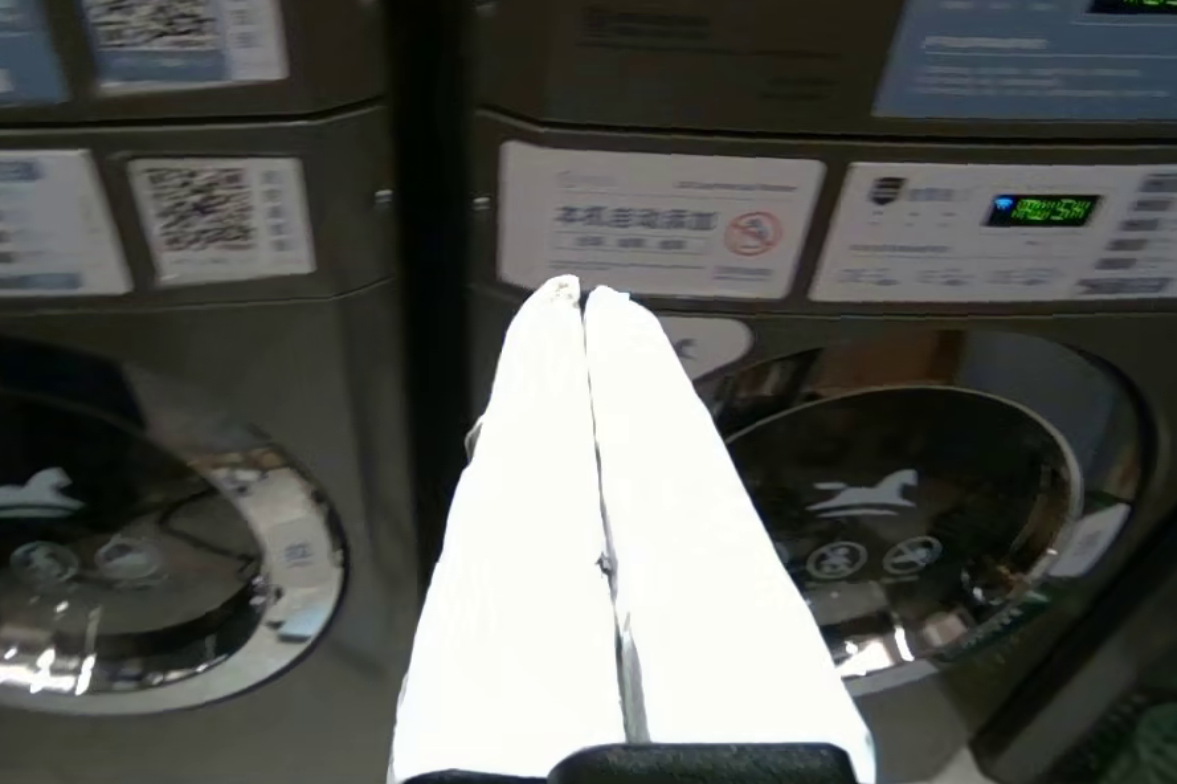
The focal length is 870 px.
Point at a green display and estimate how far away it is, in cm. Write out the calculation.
Location: (1041, 208)
Edge pixels: (990, 211), (1094, 211)
Size in pixels = 1094 - 990 = 104 px
Physical size ≈ 6.9 cm
Depth = focal length · physical size / size in pixels = 870 · 6.9 / 104 = 57.7 cm
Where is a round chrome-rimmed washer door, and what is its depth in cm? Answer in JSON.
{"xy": [900, 522], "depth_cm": 80.4}
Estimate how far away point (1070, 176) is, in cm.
53.4
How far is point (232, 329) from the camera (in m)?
0.620
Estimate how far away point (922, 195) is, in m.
0.539
